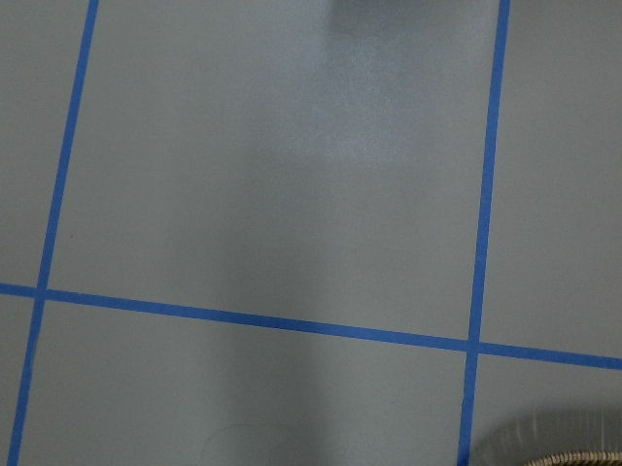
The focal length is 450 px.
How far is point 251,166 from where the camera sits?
42.2 cm

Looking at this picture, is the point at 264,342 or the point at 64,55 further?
the point at 64,55

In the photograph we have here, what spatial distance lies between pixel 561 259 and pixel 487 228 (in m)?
0.070

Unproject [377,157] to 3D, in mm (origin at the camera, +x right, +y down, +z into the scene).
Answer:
(62, -69, 417)

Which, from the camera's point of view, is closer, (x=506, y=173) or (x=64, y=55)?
(x=506, y=173)

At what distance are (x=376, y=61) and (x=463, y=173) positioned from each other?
0.437 feet

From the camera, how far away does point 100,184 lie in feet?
1.401

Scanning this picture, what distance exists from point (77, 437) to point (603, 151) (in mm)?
547

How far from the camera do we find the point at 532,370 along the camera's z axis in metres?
0.396

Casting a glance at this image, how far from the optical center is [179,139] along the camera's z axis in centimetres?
42.7

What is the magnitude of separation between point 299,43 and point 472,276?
272mm

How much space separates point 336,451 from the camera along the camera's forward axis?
0.398 metres

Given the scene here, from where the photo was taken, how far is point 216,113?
0.427 metres

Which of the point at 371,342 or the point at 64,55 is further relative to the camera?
the point at 64,55

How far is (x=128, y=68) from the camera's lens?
1.426ft

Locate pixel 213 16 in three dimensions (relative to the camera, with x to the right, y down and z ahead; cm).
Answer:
(-9.5, -21.0, 43.5)

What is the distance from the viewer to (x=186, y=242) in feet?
1.374

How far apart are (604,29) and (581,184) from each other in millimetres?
150

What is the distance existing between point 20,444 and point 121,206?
0.780 feet

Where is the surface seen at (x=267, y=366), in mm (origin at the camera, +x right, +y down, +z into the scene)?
(-40, 123, 407)

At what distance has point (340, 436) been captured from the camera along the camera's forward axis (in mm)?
399
